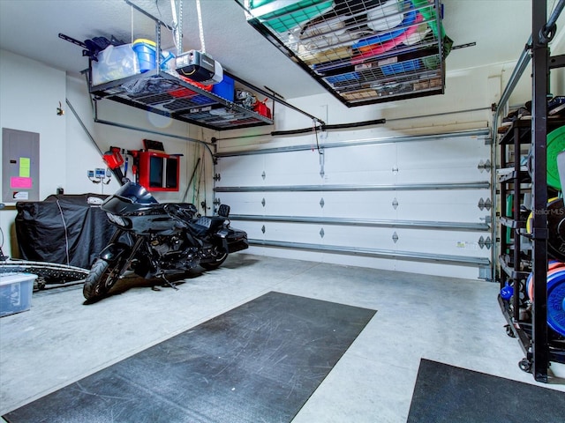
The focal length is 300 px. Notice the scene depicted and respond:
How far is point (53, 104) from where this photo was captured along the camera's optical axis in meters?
4.21

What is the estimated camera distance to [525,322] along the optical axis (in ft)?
7.84

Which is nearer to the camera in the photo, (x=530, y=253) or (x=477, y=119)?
(x=530, y=253)

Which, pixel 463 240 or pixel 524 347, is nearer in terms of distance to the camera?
pixel 524 347

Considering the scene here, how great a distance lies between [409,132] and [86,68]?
16.0 feet

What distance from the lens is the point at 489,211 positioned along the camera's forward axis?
4.16 m

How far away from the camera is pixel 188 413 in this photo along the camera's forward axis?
5.05 feet

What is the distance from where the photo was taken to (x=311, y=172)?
553cm

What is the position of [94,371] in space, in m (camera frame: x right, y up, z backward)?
(-1.18, -1.01, -1.91)

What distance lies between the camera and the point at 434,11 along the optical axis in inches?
87.2

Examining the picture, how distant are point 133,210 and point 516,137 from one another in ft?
11.8

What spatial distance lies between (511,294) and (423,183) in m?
2.31

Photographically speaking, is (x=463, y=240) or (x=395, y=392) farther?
(x=463, y=240)

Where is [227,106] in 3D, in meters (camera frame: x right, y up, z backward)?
(-0.80, 1.53, -4.38)

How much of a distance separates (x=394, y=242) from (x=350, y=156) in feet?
5.26

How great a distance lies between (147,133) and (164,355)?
453 centimetres

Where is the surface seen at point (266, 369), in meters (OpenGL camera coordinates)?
(-0.11, -1.02, -1.95)

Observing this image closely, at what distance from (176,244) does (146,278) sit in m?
0.54

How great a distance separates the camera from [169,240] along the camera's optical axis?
3.90 m

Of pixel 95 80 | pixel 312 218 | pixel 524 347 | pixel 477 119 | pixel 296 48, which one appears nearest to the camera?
pixel 524 347

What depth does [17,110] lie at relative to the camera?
3867 millimetres

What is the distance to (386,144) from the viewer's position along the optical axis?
15.9 feet

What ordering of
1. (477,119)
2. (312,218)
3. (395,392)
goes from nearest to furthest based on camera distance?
(395,392) < (477,119) < (312,218)
